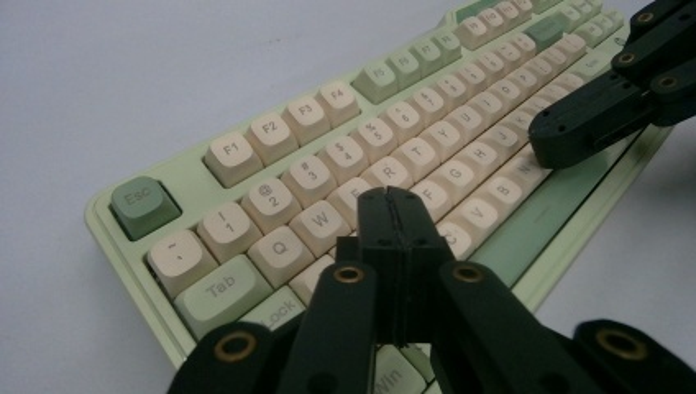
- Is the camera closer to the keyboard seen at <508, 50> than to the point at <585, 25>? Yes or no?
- Yes.
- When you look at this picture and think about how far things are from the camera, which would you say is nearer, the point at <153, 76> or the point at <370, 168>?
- The point at <370, 168>.
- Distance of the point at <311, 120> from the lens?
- ~0.158 metres.
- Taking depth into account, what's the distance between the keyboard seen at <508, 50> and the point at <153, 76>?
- ~0.220 metres.
